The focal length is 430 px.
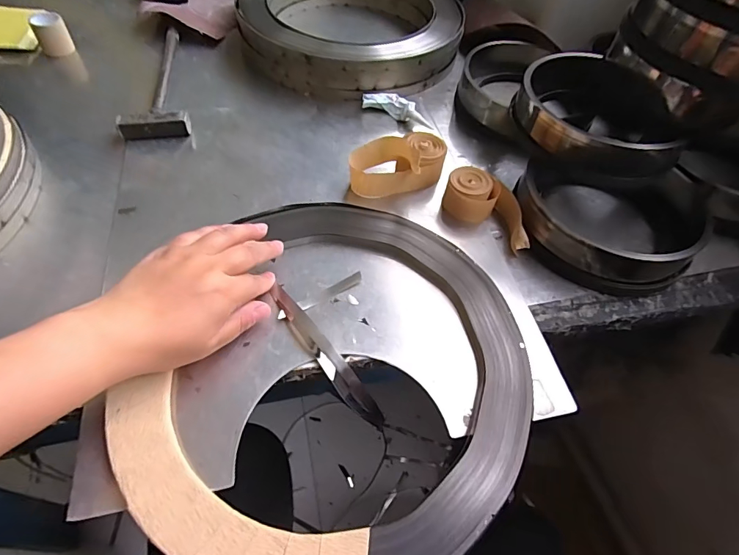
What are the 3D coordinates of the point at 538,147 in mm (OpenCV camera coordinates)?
(174, -135, 440)

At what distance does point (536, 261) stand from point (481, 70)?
1.039 feet

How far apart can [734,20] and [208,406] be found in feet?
1.775

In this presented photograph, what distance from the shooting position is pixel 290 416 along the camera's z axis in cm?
104.7

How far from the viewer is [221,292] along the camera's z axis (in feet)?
0.994

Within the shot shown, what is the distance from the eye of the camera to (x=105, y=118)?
0.474m

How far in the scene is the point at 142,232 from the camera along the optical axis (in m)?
0.410

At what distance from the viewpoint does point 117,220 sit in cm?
41.8

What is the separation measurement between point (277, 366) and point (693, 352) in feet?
2.240

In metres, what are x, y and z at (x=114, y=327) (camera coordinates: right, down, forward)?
(-0.160, 0.032, 0.271)

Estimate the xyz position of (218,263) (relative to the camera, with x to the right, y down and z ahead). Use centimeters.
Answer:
(-11.1, -1.1, 31.6)

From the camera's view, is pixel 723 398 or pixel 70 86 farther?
pixel 723 398

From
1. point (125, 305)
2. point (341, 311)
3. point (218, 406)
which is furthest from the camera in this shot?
point (341, 311)

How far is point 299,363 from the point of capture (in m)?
0.344

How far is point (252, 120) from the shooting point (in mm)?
524

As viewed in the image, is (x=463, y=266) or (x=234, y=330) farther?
(x=463, y=266)

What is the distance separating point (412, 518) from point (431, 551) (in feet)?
0.072

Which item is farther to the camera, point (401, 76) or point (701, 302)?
point (401, 76)

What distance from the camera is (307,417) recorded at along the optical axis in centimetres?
105.4

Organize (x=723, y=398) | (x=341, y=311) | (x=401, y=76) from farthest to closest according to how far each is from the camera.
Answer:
(x=723, y=398)
(x=401, y=76)
(x=341, y=311)

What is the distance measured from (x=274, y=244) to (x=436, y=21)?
0.438m

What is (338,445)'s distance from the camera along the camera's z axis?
103.6 centimetres

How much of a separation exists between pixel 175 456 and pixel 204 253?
0.140 m
